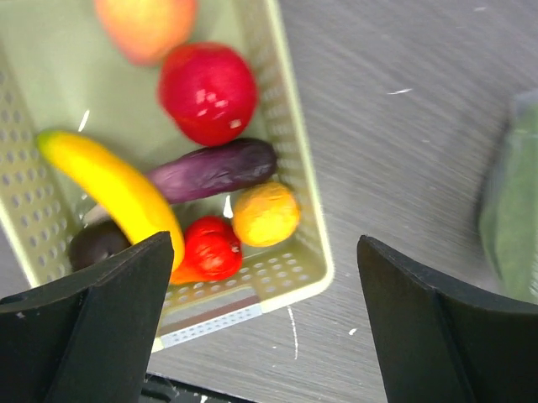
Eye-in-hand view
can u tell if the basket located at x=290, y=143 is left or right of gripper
right
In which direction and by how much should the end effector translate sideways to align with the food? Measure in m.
0.040 to the left
